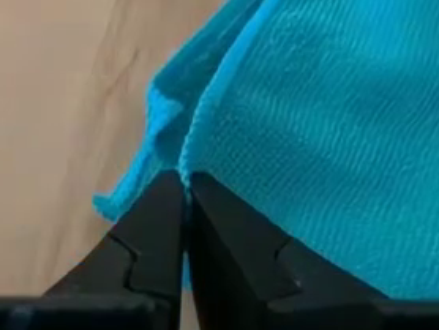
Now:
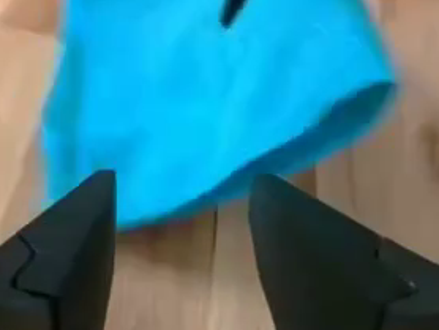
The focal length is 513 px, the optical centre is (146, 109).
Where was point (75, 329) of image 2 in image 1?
on the gripper
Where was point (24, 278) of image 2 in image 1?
on the gripper
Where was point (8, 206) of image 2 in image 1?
hidden
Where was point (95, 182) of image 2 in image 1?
on the gripper
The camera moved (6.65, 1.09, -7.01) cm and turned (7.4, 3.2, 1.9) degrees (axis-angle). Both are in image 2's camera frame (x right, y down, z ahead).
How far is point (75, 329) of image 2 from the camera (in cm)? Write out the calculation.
In image 1: it moves with the camera, so can't triangulate
Depth by eye ≈ 6.7 cm
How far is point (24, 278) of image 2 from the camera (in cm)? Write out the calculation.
In image 1: it moves with the camera, so can't triangulate
Depth by eye ≈ 6.1 cm
